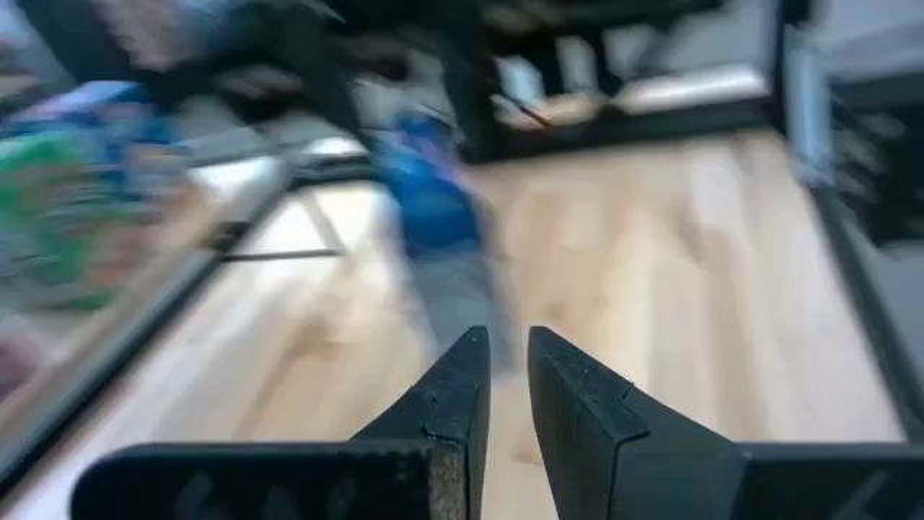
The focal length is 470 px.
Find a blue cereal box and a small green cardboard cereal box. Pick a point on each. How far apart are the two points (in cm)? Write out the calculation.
Blue cereal box: at (104, 116), depth ≈ 42.3 cm
Small green cardboard cereal box: at (72, 243), depth ≈ 34.7 cm
Difference in the image plane ≈ 12.5 cm
Depth difference = 42.3 − 34.7 = 7.6 cm
Straight-line distance = √(difference in the image plane² + depth difference²) = √(12.5² + 7.6²) = 14.6 cm
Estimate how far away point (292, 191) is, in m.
0.808
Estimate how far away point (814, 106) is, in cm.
45.6
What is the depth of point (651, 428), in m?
0.061
